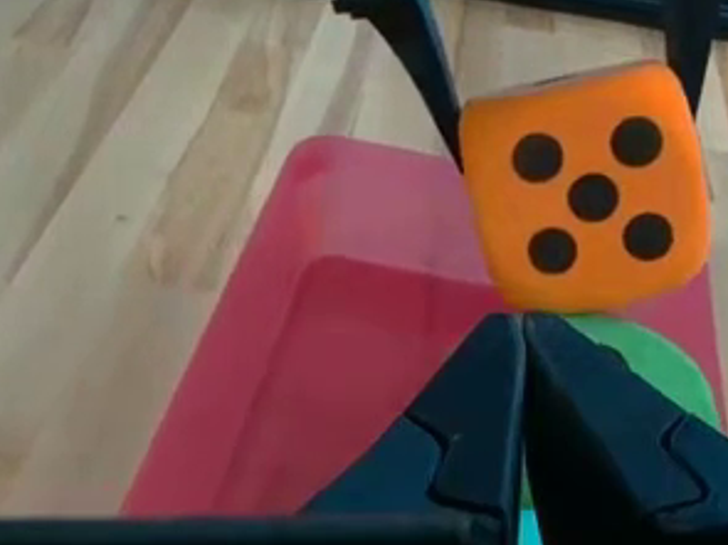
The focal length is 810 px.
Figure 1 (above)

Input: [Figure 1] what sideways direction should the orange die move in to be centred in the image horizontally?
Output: left
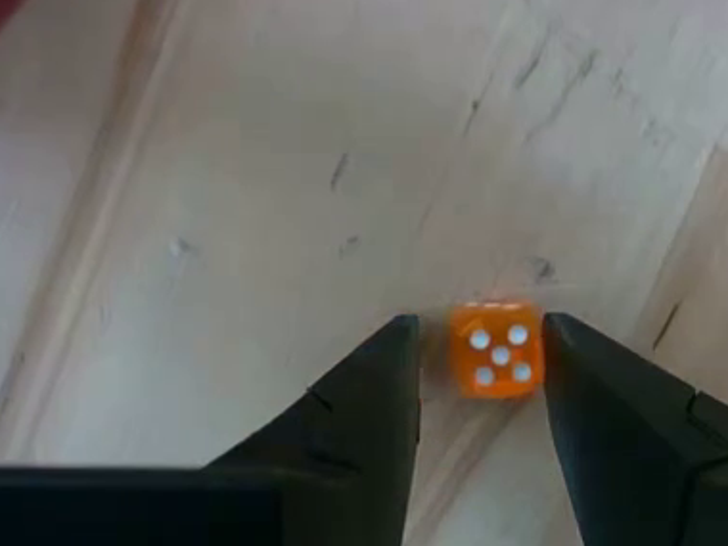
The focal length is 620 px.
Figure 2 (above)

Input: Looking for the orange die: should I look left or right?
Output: right
